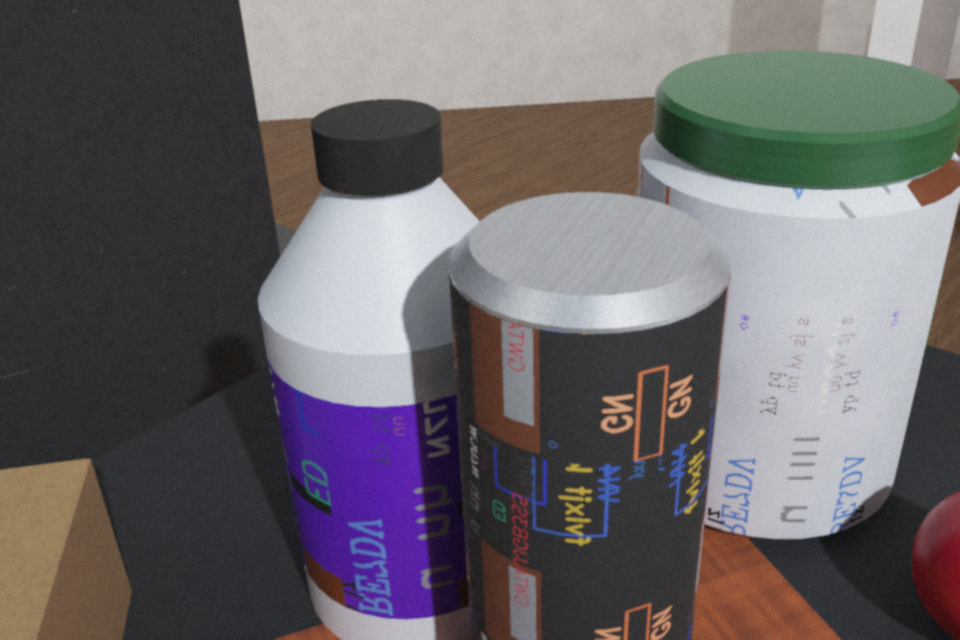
camera depth of the jar at pixel 811,267: 24 centimeters
the bottle at pixel 374,377 distance from viewpoint: 21 centimeters
3D dist the bottle at pixel 374,377 to the jar at pixel 811,267: 11 centimeters
depth at the point at 820,511: 28 centimeters
measured depth of the point at 490,23: 351 centimeters
camera-to-point at 918,185 distance: 24 centimeters
further back: the point at 525,292 or the point at 272,18: the point at 272,18
dist the point at 918,185 to the point at 485,63: 347 centimeters
